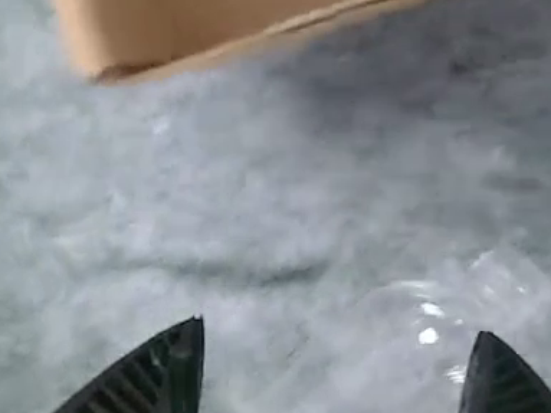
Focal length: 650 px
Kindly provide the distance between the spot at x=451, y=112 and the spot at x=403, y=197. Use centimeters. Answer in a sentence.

In the real scene, the spot at x=451, y=112 and the spot at x=403, y=197 are separated by 2.2 centimetres, point to point.

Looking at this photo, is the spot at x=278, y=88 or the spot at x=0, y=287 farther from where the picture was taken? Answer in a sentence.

Of the two, the spot at x=278, y=88 and the spot at x=0, y=287, the farther is the spot at x=0, y=287.

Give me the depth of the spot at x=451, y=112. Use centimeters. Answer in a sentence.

The spot at x=451, y=112 is at a depth of 15.1 centimetres.

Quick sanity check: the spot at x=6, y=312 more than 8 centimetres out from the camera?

yes

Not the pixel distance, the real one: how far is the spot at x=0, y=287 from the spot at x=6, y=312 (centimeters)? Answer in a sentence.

The straight-line distance between the spot at x=0, y=287 and the spot at x=6, y=312 is 0.8 centimetres.

